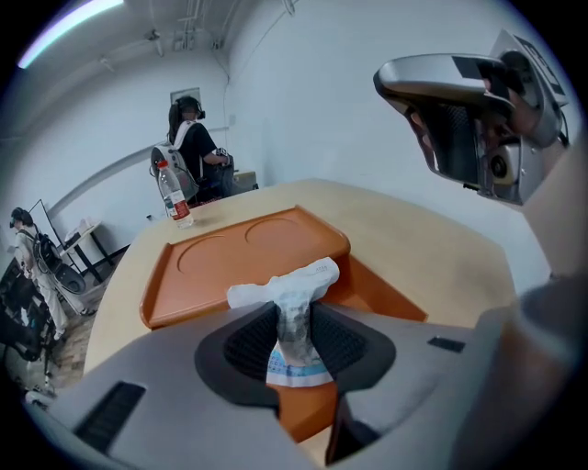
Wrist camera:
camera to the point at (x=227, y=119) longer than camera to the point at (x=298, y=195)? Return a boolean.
true
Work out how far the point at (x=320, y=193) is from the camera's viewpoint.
23.6 inches
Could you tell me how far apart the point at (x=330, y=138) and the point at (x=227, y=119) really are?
85.8 inches
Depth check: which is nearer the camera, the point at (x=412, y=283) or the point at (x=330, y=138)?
the point at (x=412, y=283)
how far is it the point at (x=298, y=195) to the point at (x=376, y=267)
17.5 inches
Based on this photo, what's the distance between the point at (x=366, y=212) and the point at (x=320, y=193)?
9.6 inches
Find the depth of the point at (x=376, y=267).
9.0 inches
